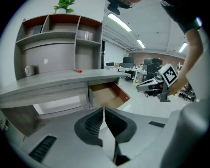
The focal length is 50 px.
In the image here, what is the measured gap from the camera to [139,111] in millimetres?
839

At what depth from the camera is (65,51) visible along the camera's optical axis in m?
0.356

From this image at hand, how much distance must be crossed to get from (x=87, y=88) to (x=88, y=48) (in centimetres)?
52.1

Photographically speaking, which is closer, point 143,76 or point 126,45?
point 143,76

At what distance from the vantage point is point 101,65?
3.601 metres

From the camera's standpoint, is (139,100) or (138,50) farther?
(138,50)

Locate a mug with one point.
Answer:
(30, 70)

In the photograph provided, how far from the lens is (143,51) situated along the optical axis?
334.9 cm

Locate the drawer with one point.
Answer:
(108, 95)

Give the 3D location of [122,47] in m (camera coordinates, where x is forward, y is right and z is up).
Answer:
(3.730, 1.602, 3.261)

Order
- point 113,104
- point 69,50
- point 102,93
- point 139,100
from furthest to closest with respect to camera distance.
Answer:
point 139,100, point 69,50, point 102,93, point 113,104

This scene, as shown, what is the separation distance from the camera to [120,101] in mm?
288

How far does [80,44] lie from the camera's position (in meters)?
0.386

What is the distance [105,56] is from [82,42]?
11.390 ft

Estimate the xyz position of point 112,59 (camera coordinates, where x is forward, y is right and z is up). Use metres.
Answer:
(3.838, 0.661, 1.997)

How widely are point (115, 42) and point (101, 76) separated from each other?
13.968ft

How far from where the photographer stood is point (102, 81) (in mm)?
266

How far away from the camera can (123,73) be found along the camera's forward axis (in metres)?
0.285

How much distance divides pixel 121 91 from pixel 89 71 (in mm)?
226
